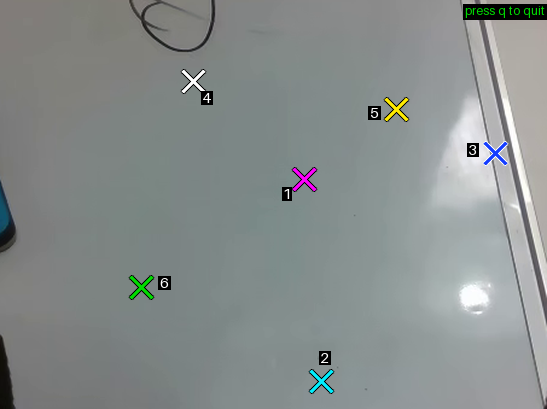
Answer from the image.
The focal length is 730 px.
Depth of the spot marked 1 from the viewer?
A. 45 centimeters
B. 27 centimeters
A

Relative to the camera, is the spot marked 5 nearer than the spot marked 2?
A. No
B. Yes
A

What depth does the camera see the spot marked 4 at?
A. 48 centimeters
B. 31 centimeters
A

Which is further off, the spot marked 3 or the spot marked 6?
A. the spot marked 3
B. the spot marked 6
A

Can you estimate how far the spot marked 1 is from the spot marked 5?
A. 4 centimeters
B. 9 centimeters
B

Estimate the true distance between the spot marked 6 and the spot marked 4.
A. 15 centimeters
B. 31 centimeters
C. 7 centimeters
A

